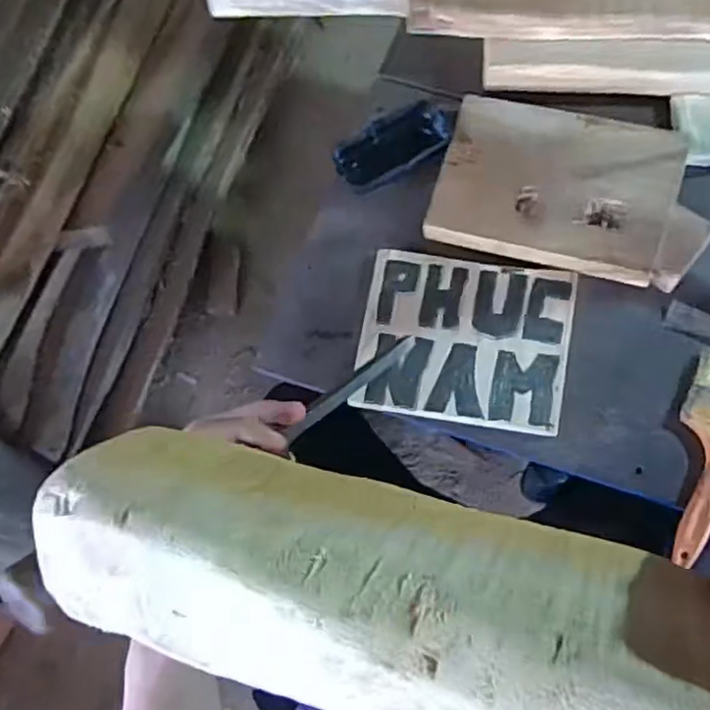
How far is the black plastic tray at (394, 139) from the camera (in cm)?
60.3
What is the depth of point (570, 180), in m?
0.570
